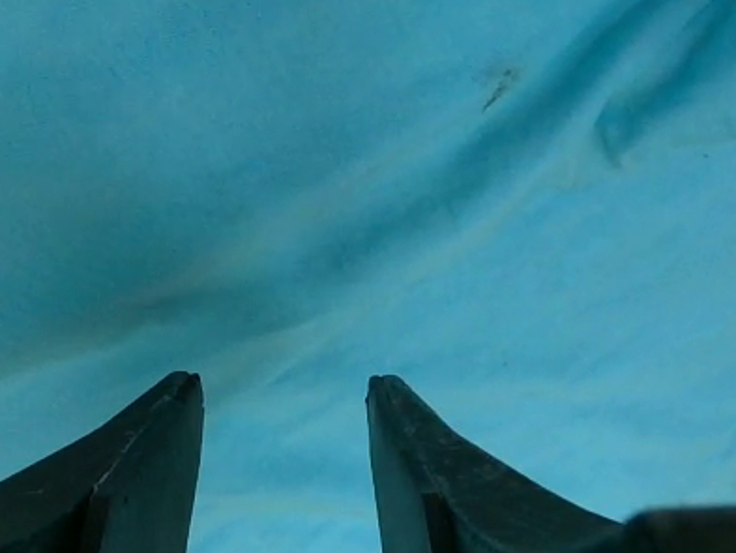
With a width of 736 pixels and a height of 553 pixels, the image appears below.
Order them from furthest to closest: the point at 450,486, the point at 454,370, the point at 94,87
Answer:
the point at 454,370 → the point at 94,87 → the point at 450,486

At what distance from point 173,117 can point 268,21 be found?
0.025 metres

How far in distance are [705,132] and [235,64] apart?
13.6 centimetres

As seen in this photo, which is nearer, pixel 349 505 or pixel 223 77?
pixel 223 77

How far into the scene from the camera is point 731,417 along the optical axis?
29.7 cm

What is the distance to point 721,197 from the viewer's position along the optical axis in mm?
227

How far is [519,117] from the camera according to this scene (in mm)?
171

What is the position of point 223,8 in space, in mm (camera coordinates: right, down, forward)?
(-26, -47, 130)

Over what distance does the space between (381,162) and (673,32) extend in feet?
0.257

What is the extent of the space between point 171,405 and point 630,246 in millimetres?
151

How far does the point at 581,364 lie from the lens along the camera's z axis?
0.238 m

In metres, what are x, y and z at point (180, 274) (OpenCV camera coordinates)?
(-0.040, 0.000, 0.153)

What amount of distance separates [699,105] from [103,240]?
0.154 metres

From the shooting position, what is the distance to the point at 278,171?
15.0 cm

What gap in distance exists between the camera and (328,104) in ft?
0.485

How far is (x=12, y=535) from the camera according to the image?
0.065 meters

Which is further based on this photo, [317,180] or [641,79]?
[641,79]

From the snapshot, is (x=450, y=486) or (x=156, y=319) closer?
(x=450, y=486)

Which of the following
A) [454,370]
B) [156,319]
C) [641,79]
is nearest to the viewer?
[156,319]

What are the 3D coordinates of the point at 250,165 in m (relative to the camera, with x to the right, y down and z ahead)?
(-0.024, -0.022, 0.147)

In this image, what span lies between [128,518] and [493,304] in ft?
0.437

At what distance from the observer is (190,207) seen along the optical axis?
0.146m

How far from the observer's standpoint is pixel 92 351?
152 millimetres
